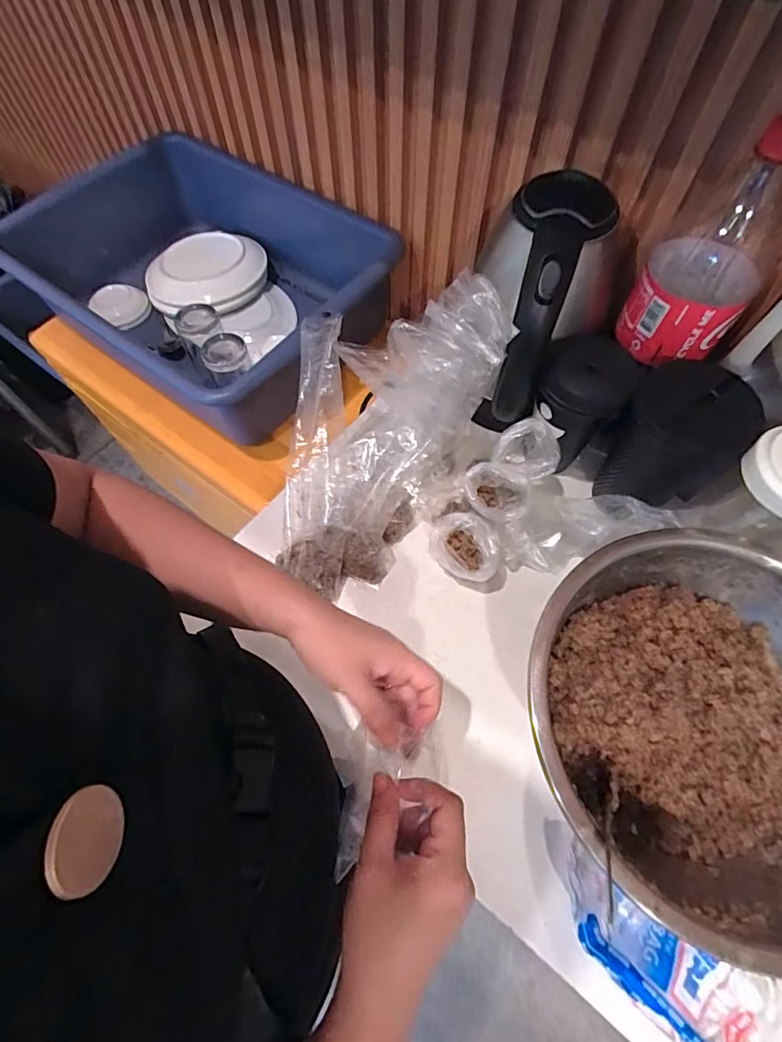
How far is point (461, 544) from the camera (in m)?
0.450
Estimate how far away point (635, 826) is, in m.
0.337
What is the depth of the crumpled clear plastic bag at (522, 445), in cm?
46.6
